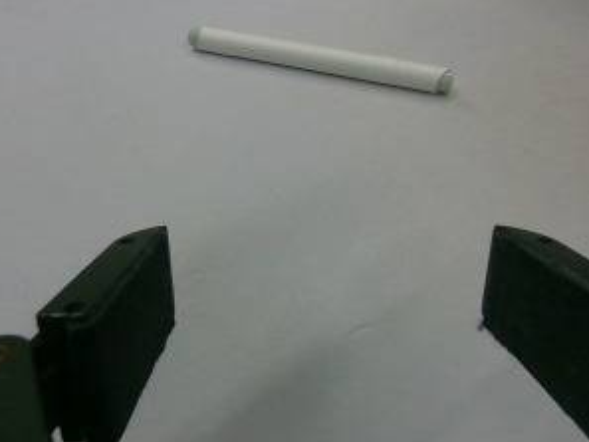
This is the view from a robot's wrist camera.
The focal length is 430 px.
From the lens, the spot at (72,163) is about 20.1 centimeters away.
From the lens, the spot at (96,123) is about 21.7 centimeters away.
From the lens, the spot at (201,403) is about 13.7 centimeters away.
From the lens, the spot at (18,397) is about 5.3 centimeters away.
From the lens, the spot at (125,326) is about 7.3 centimeters away.
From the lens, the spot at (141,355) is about 8.0 centimeters away.
